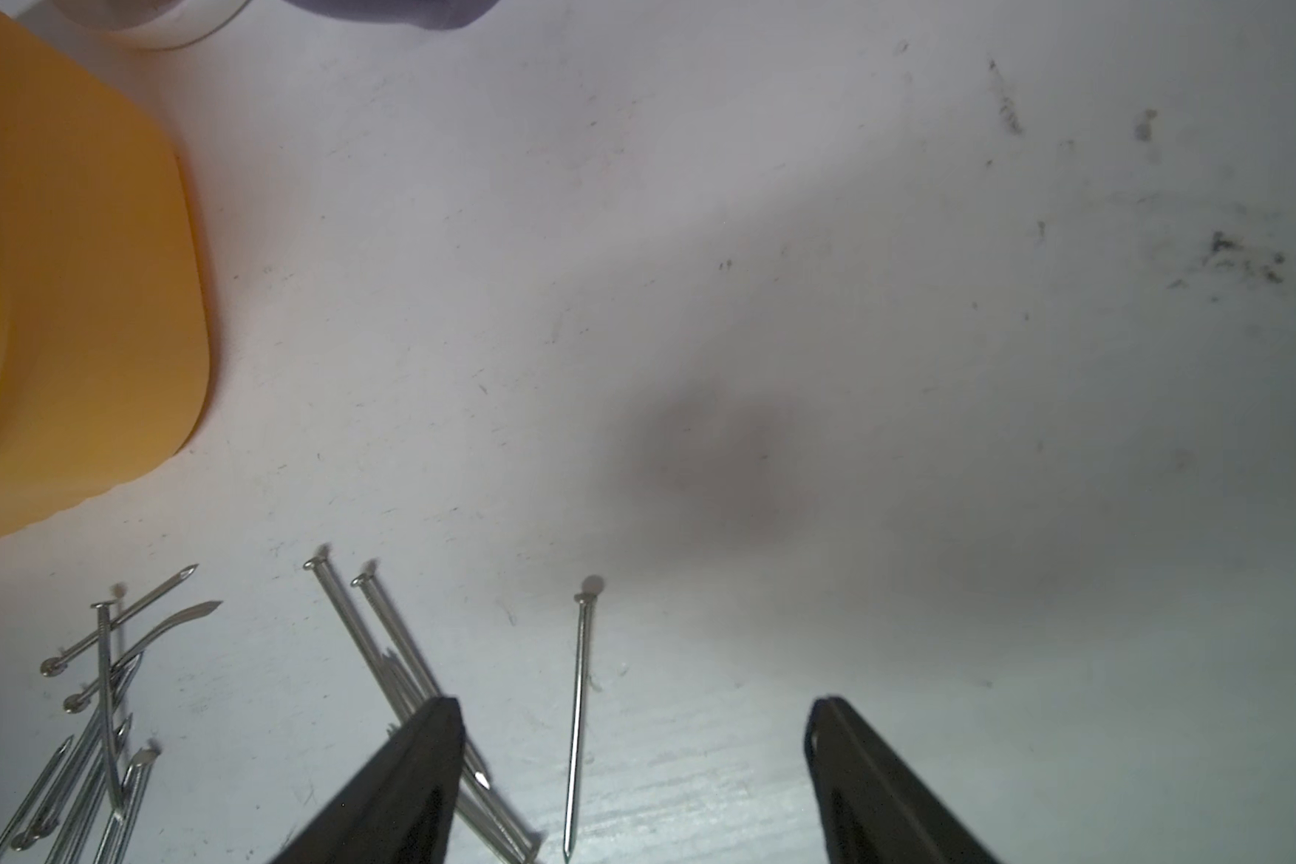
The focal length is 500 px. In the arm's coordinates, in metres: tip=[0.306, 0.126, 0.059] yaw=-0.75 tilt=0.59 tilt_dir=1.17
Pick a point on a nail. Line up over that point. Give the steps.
Nail: pixel (52, 667)
Going straight down, the gripper lands at: (676, 637)
Gap right in the picture ~ -0.244 m
Gap up in the picture ~ -0.026 m
Picture right, in the arm's axes = (cos(yaw), sin(yaw)) = (cos(-0.75), sin(-0.75)) = (0.732, -0.682)
Picture up, in the arm's axes = (-sin(yaw), cos(yaw)) = (0.682, 0.732)
Move = gap right * picture right + gap up * picture up = -0.244 * (0.732, -0.682) + (-0.026) * (0.682, 0.732) = (-0.196, 0.147) m
Target = tip + move = (0.306, 0.126) + (-0.196, 0.147) = (0.110, 0.273) m
Distance to move = sqrt((-0.196)**2 + 0.147**2) = 0.245 m
Lined up already (within 0.02 m)? 0.245 >= 0.02, so no
